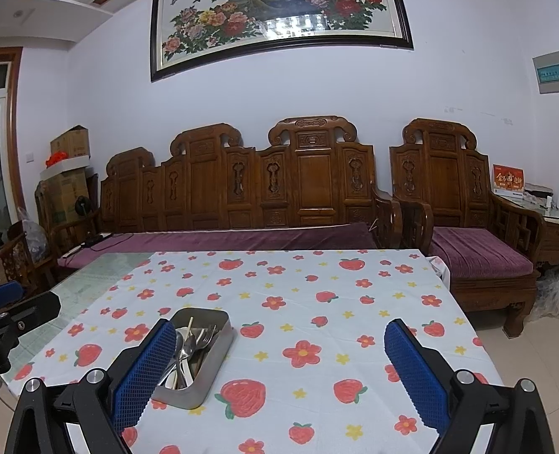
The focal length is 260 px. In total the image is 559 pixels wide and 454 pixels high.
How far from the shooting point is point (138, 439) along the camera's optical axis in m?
0.24

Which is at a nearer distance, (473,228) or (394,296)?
(394,296)

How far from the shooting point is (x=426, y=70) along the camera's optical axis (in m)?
1.21

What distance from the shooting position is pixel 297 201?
1.50m

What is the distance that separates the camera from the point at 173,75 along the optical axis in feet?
5.00

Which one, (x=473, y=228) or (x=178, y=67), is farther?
(x=178, y=67)

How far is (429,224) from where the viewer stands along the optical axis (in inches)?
33.15

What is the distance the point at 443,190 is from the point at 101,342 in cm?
172.1

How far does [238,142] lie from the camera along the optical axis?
5.109 feet

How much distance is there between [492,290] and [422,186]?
2.458ft

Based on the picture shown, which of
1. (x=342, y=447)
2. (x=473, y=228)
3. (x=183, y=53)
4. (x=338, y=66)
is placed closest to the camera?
(x=342, y=447)

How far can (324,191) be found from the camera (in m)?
1.47

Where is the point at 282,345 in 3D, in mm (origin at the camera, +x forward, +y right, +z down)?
(453, 5, 224)

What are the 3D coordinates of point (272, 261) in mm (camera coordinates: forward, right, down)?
(820, -22, 111)

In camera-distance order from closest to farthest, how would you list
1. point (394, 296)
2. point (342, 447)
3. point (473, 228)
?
1. point (342, 447)
2. point (394, 296)
3. point (473, 228)

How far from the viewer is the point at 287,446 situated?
0.820 feet

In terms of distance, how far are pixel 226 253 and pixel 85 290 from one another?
54.8 cm

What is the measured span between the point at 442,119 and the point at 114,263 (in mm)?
1925

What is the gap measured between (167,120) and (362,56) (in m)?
1.38

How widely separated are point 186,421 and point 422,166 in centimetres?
158.4

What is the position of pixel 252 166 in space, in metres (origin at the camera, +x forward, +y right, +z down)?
(1.551, -0.162, -0.374)

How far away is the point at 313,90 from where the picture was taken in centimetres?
140.8

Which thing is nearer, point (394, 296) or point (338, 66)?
point (394, 296)
